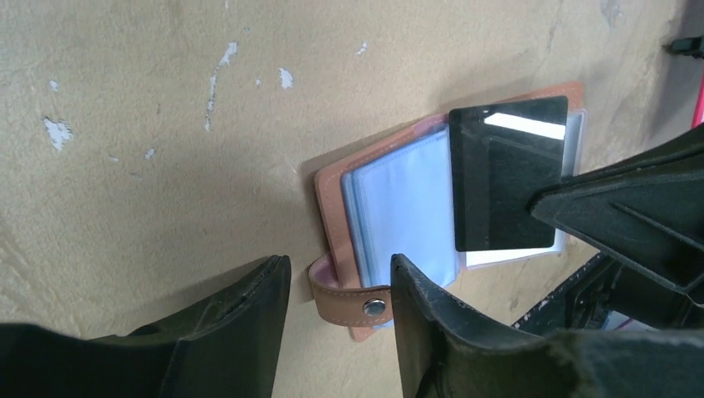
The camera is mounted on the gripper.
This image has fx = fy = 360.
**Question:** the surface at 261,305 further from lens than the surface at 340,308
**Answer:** No.

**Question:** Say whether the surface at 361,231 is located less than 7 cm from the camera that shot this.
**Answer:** No.

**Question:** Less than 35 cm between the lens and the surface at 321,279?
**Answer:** Yes.

